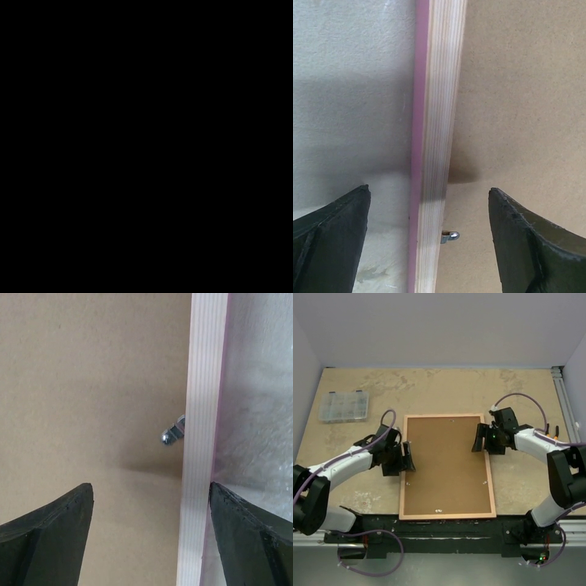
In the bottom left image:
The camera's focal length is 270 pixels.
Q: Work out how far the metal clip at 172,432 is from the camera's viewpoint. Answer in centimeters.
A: approximately 15.6 centimeters
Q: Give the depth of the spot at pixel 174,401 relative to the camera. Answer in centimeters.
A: approximately 15.1 centimeters
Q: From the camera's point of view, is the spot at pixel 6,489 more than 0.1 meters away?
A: yes
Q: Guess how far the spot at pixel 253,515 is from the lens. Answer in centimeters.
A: approximately 9.1 centimeters
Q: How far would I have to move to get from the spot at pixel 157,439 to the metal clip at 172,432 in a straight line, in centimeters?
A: approximately 1.2 centimeters
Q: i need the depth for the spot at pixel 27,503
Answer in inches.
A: approximately 8.8 inches
